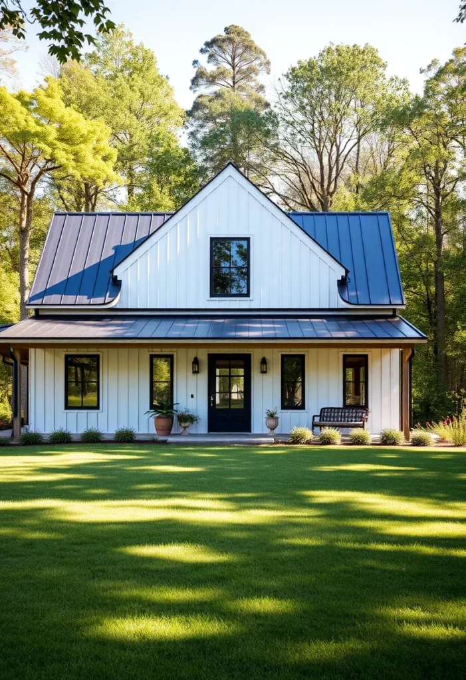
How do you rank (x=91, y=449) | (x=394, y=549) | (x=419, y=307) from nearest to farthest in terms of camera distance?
(x=394, y=549)
(x=91, y=449)
(x=419, y=307)

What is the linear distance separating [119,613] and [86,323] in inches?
586

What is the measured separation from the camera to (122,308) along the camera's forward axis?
19188 millimetres

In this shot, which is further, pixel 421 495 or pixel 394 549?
pixel 421 495

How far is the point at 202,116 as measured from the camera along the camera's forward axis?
130ft

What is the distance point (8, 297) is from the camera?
29875 mm

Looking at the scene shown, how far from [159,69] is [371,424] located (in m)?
29.2

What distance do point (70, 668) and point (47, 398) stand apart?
15503 millimetres

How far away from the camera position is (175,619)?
4.18 m

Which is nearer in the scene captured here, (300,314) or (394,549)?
(394,549)

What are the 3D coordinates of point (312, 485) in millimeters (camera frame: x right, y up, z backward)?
(1159, -2128, -9289)

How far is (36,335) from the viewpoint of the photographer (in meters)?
17.1

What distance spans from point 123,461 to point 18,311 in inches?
812

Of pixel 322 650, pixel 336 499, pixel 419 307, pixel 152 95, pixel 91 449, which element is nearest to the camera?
pixel 322 650

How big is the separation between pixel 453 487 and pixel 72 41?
8.19 meters

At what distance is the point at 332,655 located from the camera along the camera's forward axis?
372cm

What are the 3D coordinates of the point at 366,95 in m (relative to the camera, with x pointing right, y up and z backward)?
(6.90, 12.65, -32.75)

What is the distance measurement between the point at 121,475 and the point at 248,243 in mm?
10613

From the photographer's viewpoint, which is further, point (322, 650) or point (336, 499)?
point (336, 499)

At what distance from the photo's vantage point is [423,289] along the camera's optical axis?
31.5 meters

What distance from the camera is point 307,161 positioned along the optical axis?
35.6 m

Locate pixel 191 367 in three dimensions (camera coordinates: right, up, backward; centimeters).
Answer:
(-121, -81, -1859)

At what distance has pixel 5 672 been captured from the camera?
3.59m
